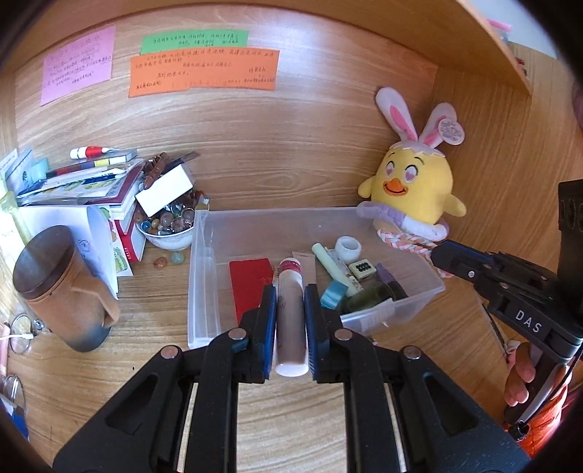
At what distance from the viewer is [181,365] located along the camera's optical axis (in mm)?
64

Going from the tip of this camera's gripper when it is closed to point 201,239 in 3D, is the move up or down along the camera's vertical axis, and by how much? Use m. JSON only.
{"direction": "up", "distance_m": 0.030}

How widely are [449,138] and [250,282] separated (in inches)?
15.50

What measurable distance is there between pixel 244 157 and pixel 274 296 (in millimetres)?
271

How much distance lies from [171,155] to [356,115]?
307 millimetres

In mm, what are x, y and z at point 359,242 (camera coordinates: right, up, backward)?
(110, -12, -354)

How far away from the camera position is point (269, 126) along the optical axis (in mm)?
307

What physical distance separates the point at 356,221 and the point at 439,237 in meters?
0.138

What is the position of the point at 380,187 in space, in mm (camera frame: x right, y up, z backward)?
(153, 83, -354)

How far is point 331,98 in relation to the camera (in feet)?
0.991

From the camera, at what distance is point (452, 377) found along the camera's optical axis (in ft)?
0.595

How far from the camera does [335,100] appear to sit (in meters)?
0.306

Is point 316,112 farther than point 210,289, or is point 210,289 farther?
point 316,112

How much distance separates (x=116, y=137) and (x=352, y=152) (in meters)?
0.396

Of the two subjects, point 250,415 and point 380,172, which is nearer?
point 250,415

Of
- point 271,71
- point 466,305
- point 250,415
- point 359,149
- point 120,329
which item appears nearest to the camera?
point 250,415

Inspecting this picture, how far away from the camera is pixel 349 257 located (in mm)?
302

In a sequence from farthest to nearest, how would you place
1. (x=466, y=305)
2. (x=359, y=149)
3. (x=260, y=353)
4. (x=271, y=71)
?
1. (x=359, y=149)
2. (x=466, y=305)
3. (x=271, y=71)
4. (x=260, y=353)

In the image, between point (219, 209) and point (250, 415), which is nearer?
point (250, 415)

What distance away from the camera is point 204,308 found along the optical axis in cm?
17.1

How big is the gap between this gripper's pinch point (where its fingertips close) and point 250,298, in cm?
11.2

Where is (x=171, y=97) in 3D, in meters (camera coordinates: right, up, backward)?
(-0.163, 0.188, -0.229)

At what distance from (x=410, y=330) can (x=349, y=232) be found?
170 mm

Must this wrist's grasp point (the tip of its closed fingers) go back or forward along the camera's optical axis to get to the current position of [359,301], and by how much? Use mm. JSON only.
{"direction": "forward", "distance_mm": 89}

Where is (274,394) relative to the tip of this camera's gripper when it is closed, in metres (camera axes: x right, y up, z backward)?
(-0.016, -0.115, -0.040)

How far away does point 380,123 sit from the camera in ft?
1.155

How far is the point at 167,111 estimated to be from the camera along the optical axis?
0.240 meters
